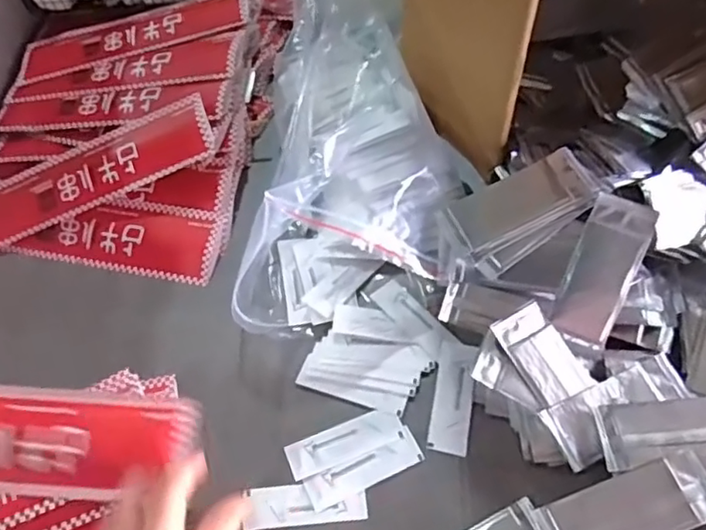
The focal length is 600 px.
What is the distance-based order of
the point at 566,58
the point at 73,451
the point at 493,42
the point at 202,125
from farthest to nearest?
1. the point at 566,58
2. the point at 202,125
3. the point at 493,42
4. the point at 73,451

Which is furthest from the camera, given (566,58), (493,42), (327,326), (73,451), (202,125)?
(566,58)

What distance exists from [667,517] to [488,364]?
0.155 m

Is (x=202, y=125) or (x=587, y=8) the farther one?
(x=587, y=8)

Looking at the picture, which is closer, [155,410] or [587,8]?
[155,410]

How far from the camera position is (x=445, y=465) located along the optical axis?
46.5cm

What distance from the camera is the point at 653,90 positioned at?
0.554 meters

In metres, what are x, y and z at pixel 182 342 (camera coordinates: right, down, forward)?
(-0.156, 0.071, 0.540)

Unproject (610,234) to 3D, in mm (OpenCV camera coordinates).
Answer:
(198, -23, 484)

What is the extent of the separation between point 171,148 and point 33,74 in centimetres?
24.3

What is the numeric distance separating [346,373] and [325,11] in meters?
0.333

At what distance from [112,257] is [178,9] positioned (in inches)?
11.83

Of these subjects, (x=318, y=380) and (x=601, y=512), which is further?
(x=318, y=380)

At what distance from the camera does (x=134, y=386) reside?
452 millimetres

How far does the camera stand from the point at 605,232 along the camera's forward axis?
485mm

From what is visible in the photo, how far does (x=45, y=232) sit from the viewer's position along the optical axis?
60.2 centimetres

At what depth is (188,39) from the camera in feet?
2.150

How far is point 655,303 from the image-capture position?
0.507 m

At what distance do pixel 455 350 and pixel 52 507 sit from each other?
0.330 meters

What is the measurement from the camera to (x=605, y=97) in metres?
0.610

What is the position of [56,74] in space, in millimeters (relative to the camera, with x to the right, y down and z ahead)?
(-339, -217, 673)

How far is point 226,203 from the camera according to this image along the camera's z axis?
59.9cm

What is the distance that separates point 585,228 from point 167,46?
0.471m
